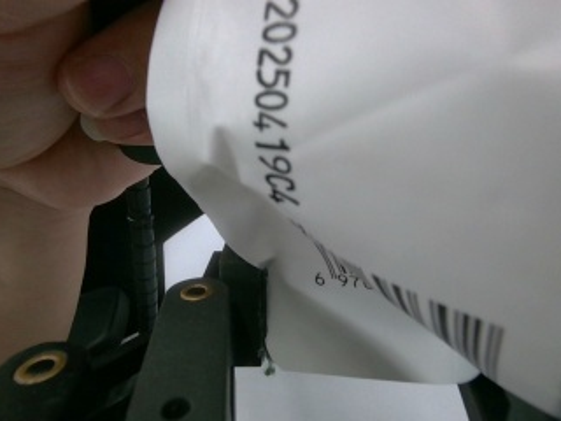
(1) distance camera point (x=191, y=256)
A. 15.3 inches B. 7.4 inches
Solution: A
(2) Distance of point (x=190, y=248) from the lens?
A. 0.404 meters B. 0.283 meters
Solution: A
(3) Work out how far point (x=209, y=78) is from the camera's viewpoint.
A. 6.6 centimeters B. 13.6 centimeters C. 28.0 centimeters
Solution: A
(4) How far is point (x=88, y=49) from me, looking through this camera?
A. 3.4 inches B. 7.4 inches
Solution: A
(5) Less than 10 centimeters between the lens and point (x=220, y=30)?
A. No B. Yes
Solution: B
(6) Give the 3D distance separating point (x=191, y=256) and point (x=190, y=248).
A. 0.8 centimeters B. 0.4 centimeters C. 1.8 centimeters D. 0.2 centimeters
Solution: C
